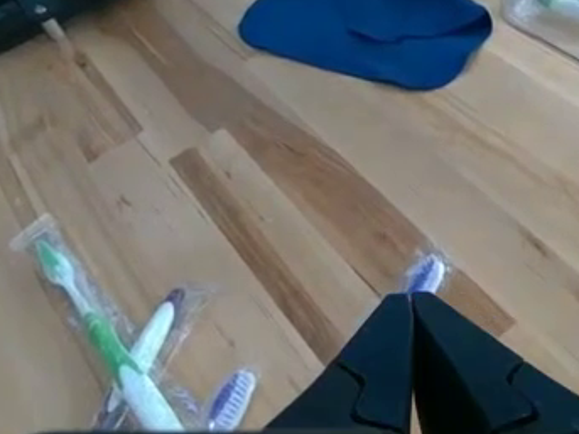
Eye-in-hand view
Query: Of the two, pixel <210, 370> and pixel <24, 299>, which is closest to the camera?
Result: pixel <210, 370>
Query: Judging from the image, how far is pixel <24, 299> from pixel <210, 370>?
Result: 0.129 meters
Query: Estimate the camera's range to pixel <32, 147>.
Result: 0.419 meters
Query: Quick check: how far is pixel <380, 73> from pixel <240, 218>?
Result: 0.143 meters
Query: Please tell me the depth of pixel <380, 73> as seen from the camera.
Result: 0.378 meters
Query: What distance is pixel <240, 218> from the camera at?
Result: 0.338 meters
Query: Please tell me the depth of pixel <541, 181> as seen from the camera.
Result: 0.300 meters
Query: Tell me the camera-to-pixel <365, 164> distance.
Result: 0.338 meters
